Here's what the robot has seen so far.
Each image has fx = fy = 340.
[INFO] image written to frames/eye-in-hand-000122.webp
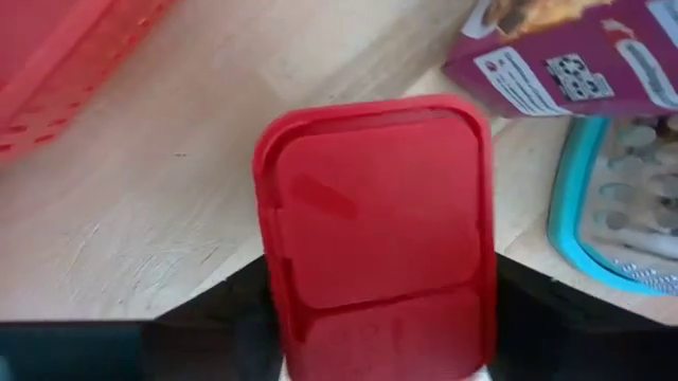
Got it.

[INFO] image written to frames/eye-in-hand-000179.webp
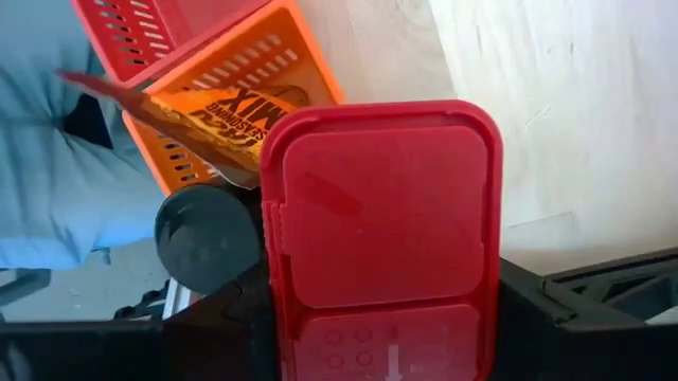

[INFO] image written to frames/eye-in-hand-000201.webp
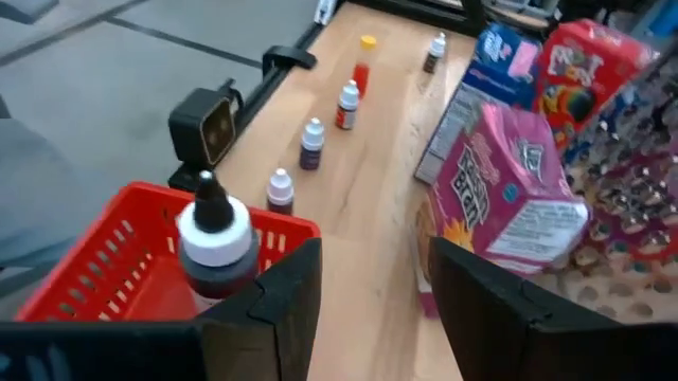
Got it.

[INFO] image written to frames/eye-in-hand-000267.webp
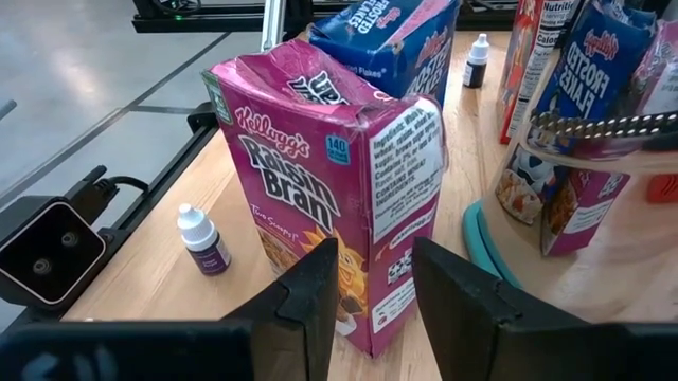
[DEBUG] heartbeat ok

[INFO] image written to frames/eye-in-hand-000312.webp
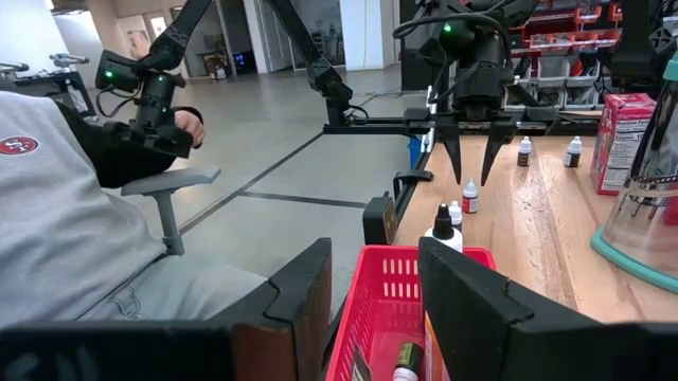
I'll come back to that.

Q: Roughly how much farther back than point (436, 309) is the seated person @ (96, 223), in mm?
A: It's 549 mm farther away.
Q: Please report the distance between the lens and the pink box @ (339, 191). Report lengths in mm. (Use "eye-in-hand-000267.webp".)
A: Maybe 100 mm.
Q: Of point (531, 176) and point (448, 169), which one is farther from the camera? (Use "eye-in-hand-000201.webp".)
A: Farther: point (448, 169)
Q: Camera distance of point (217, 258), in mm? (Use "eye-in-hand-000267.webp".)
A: 196 mm from the camera.
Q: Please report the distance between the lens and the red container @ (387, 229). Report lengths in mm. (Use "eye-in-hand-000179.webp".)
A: That's 65 mm.
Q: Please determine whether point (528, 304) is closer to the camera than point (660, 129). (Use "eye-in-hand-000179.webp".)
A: Yes
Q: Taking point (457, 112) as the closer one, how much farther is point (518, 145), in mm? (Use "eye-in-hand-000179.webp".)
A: That's about 142 mm.
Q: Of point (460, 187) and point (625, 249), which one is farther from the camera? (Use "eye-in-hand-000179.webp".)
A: Farther: point (625, 249)
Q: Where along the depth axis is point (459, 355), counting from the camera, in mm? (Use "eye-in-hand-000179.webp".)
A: 72 mm.
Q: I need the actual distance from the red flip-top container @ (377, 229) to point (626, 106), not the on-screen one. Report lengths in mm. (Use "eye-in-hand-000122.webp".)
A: About 88 mm, straight-line.
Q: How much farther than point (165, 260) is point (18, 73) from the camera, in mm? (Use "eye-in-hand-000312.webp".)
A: That's about 3124 mm.
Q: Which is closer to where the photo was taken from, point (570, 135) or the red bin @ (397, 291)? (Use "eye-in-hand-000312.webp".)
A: The red bin @ (397, 291) is nearer the lens.
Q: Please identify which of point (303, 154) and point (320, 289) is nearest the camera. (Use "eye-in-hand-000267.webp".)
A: Point (320, 289), by the look of it.
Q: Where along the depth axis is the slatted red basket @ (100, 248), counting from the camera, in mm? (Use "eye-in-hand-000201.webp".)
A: Maybe 174 mm.
